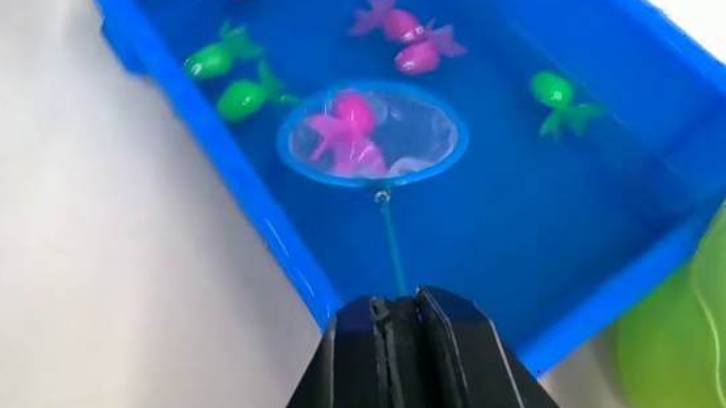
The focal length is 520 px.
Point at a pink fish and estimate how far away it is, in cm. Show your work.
Position in the image: (402, 28)
Edges: (356, 10), (417, 20)
Size in the image = √((417 − 356)² + (20 − 10)²) = 62 px
Actual size ≈ 3.2 cm
Distance = focal length × actual size / size in the image = 520 × 3.2 / 62 = 26.8 cm
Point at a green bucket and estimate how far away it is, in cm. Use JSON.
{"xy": [703, 346], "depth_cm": 15.6}
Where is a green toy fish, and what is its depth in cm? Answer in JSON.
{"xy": [214, 61], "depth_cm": 24.3}
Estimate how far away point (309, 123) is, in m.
0.210
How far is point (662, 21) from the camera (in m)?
0.210
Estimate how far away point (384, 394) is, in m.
0.063
